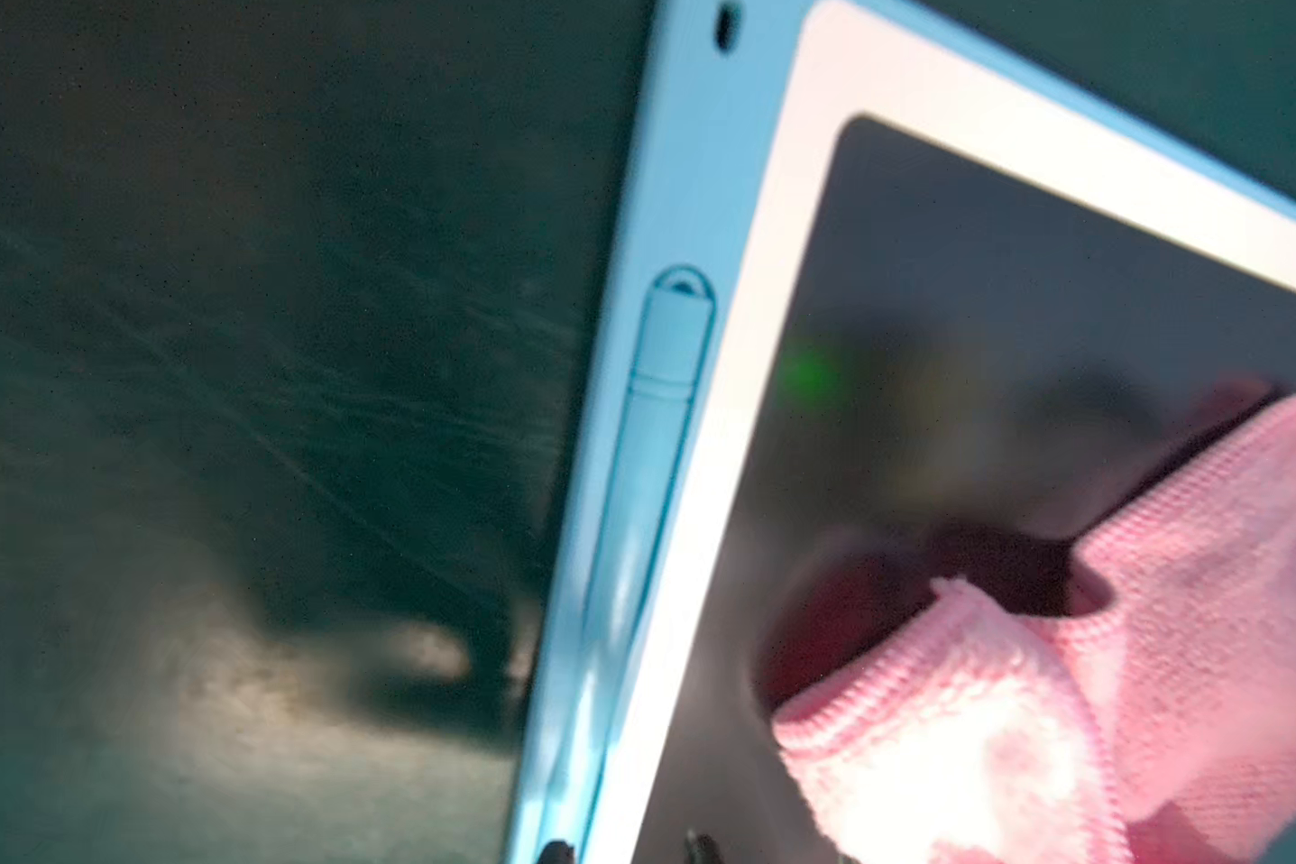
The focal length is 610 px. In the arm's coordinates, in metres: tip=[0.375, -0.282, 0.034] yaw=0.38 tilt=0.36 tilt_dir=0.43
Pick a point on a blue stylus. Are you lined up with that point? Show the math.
Blue stylus: at (679, 298)
Where the gripper would land: (603, 728)
Offset right in the picture ≈ 0.012 m
Offset up in the picture ≈ 0.071 m
Picture right, in the arm's axes = (cos(yaw), sin(yaw)) = (cos(0.38), sin(0.38)) = (0.929, 0.371)
Picture up, in the arm's axes = (-sin(yaw), cos(yaw)) = (-0.371, 0.929)
Move = offset right × picture right + offset up × picture up = 0.012 × (0.929, 0.371) + 0.071 × (-0.371, 0.929) = (-0.015, 0.070) m
Target = tip + move = (0.375, -0.282) + (-0.015, 0.070) = (0.360, -0.212) m
Length of the move = √((-0.015)² + 0.070²) = 0.072 m
Lined up (within 0.02 m)? 0.072 ≥ 0.02, so no
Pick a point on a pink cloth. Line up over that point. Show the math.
Pink cloth: at (1100, 754)
Where the gripper would land: (603, 728)
Offset right in the picture ≈ 0.089 m
Offset up in the picture ≈ -0.010 m
Picture right, in the arm's axes = (cos(yaw), sin(yaw)) = (cos(0.38), sin(0.38)) = (0.929, 0.371)
Picture up, in the arm's axes = (-sin(yaw), cos(yaw)) = (-0.371, 0.929)
Move = offset right × picture right + offset up × picture up = 0.089 × (0.929, 0.371) + (-0.010) × (-0.371, 0.929) = (0.086, 0.024) m
Target = tip + move = (0.375, -0.282) + (0.086, 0.024) = (0.461, -0.258) m
Length of the move = √(0.086² + 0.024²) = 0.089 m
Already lined up (within 0.02 m)? 0.089 ≥ 0.02, so no
